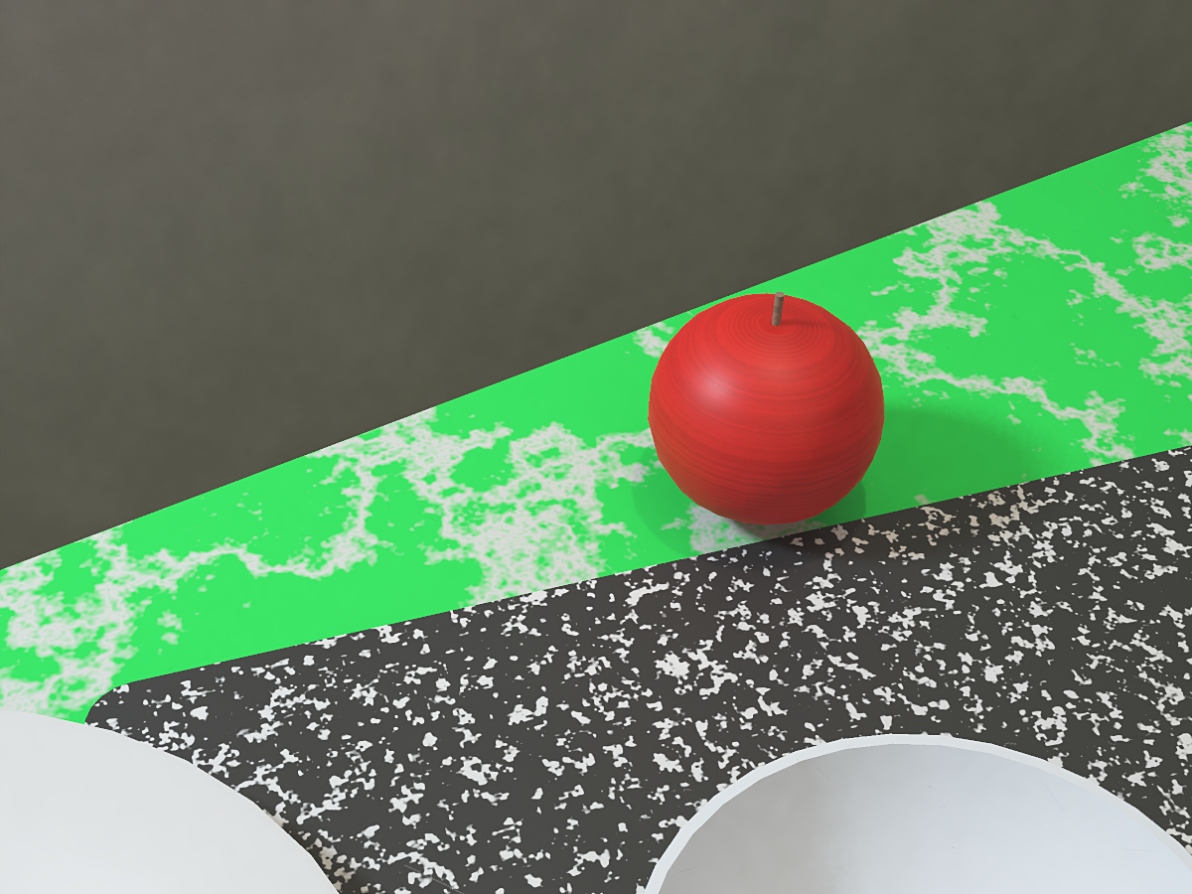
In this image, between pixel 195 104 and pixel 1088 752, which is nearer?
pixel 1088 752

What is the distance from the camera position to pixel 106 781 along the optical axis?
43.9cm

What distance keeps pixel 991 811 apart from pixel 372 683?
166 millimetres

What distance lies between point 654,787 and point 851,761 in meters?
0.060

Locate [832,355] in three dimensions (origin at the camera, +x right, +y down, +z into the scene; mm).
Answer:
(66, -26, 502)

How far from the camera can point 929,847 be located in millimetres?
430

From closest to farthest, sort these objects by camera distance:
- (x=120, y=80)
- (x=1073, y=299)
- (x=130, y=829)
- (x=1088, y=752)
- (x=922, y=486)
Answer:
(x=130, y=829) < (x=1088, y=752) < (x=922, y=486) < (x=1073, y=299) < (x=120, y=80)

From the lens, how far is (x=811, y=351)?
50.0 cm

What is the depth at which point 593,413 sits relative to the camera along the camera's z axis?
574 mm

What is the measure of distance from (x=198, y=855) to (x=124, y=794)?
0.086 feet

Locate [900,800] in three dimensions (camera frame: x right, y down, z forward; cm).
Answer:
(7.2, 8.4, 42.9)

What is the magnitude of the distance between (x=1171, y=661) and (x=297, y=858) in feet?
0.805

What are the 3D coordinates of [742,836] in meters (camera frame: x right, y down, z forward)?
(0.034, 0.090, 0.416)

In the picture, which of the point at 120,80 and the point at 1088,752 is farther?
the point at 120,80

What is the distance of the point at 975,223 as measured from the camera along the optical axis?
66.1 centimetres

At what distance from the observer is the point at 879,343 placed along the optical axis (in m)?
0.606

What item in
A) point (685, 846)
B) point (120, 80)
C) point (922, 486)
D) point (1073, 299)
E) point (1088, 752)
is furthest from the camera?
point (120, 80)

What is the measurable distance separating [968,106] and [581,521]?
75.1cm

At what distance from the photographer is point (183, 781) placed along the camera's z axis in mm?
437

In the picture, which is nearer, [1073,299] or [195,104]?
[1073,299]

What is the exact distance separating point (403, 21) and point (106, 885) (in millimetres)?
580

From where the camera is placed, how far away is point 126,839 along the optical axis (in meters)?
0.430

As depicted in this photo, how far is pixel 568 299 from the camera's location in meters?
1.095
